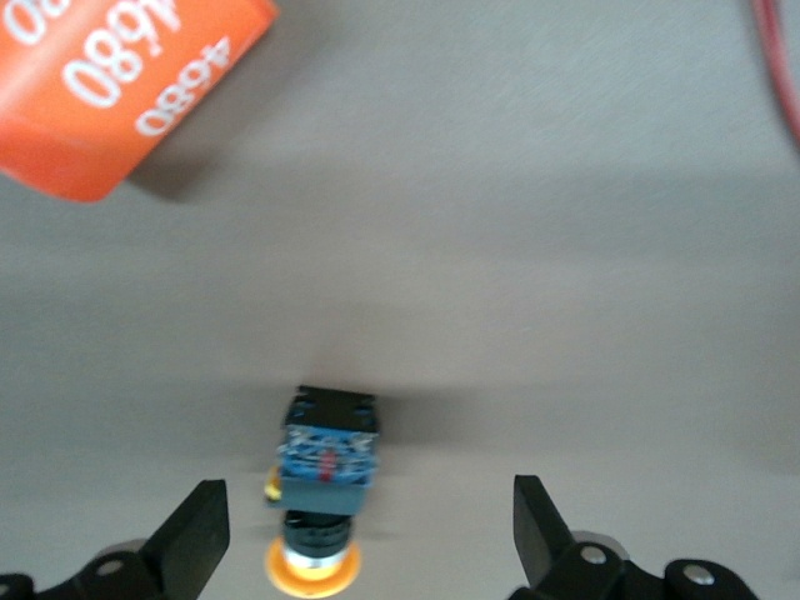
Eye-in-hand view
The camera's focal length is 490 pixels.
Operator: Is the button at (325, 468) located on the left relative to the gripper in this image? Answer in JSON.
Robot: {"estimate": true}
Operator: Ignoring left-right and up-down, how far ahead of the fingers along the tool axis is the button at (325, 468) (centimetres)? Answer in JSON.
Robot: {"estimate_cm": 1.8}
